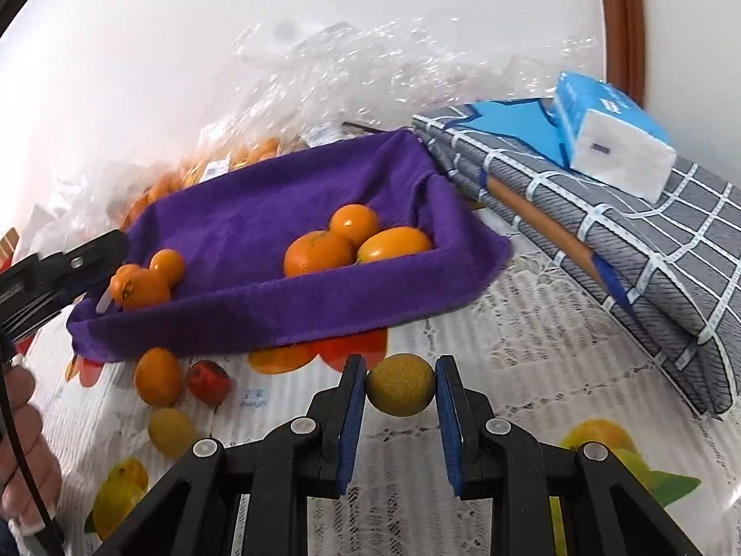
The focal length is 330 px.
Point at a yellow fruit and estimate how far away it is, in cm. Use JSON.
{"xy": [399, 383], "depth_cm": 10.3}
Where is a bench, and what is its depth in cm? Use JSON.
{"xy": [501, 324], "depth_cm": 16.2}
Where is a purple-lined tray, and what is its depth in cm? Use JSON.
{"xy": [267, 313], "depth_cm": 16.1}
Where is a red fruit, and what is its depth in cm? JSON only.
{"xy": [209, 383], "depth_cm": 14.2}
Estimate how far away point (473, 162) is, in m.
0.22
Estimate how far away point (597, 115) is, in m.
0.18
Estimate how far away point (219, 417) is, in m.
0.14
